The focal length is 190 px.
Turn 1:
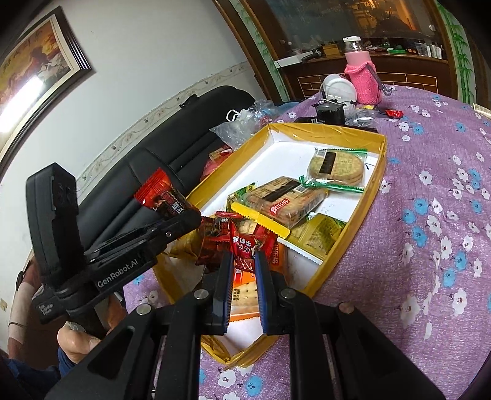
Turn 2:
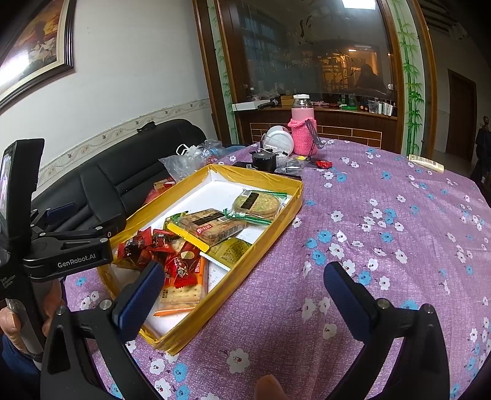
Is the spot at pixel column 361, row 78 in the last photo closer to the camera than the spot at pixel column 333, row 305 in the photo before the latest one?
no
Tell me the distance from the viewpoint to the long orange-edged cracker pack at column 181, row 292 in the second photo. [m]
0.196 m
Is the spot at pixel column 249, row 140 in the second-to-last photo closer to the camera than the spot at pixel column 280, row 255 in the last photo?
no
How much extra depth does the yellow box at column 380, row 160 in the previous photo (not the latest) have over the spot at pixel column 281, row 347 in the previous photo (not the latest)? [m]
0.041 m
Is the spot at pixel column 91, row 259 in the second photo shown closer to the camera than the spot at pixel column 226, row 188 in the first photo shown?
yes
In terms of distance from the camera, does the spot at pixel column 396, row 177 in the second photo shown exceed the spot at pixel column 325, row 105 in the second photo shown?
no
